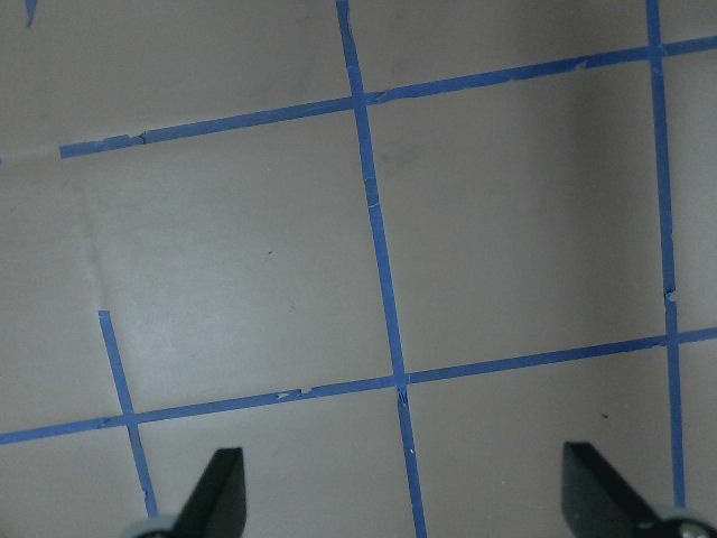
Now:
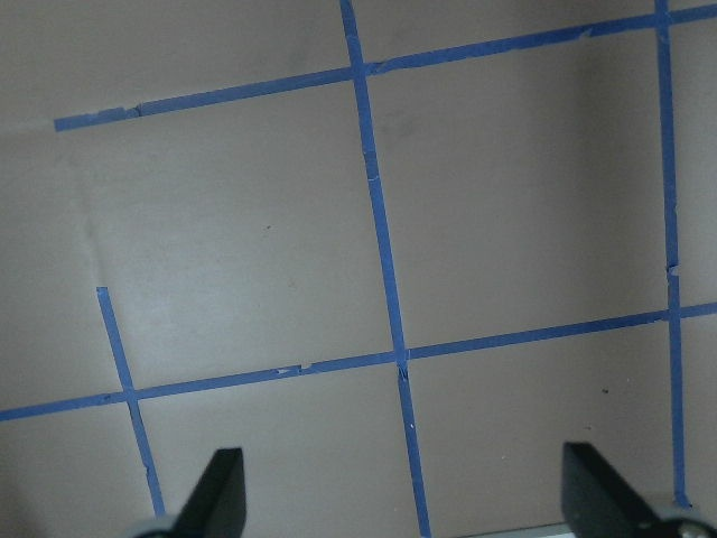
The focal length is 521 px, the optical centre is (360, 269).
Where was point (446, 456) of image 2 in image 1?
[446, 482]
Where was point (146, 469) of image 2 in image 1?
[144, 493]
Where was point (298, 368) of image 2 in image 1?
[298, 392]
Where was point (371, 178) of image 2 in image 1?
[371, 205]
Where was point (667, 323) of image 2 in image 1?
[665, 349]
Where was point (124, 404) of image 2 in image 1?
[124, 427]
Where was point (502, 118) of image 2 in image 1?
[500, 146]
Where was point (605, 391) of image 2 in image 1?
[605, 417]
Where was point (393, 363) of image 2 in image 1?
[393, 388]
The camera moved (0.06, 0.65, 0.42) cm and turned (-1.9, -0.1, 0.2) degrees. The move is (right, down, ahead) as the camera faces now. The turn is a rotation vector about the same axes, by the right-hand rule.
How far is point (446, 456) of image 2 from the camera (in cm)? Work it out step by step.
In image 1: (446, 482)
Lens distortion: small
Without the rotation = (446, 482) rotated by (1.9, 0.1, -0.2) degrees = (447, 462)
Shift in y = 462 - 456 = 6 px, too small to triangulate
Depth: about 48.1 cm
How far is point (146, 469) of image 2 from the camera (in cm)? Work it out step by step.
In image 1: (144, 493)
Lens distortion: small
Without the rotation = (144, 493) rotated by (1.9, 0.1, -0.2) degrees = (149, 473)
Shift in y = 473 - 469 = 4 px, too small to triangulate
Depth: about 48.8 cm
